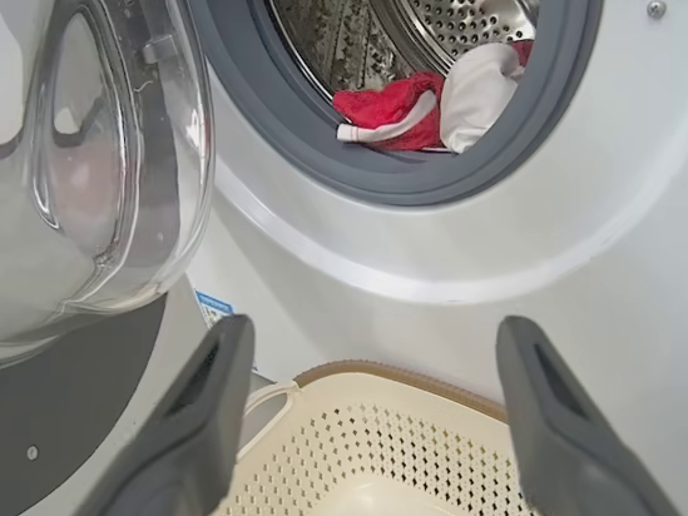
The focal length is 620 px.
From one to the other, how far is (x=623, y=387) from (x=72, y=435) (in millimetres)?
362

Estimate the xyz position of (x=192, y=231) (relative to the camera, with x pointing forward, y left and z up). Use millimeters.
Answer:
(374, 92, 16)

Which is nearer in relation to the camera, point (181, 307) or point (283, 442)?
point (283, 442)

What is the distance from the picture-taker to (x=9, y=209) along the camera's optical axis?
27.6 cm

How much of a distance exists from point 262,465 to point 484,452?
0.19 meters

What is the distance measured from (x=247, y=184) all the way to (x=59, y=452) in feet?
0.96

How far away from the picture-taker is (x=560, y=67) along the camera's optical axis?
34.2 centimetres

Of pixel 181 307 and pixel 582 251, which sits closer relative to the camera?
pixel 582 251

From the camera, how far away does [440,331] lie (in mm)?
515

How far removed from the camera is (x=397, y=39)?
28.86 inches

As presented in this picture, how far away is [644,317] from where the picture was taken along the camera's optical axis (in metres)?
0.38

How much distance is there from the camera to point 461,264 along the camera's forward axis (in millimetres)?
479

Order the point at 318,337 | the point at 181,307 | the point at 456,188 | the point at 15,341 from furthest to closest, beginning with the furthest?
the point at 181,307 → the point at 318,337 → the point at 456,188 → the point at 15,341

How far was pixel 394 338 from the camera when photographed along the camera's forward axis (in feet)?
1.83

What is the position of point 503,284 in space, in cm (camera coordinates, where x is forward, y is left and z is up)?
(45.2, -11.6, -2.0)

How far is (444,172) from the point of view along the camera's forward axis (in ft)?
1.44

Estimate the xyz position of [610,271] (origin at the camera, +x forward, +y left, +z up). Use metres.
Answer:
(0.378, -0.164, -0.008)

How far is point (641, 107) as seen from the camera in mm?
329

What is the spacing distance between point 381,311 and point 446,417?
11.0 cm

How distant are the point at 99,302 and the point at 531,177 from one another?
0.892 ft

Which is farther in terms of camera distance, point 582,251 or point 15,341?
point 582,251

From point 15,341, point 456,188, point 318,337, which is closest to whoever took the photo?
point 15,341

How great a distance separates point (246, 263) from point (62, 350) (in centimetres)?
28.4
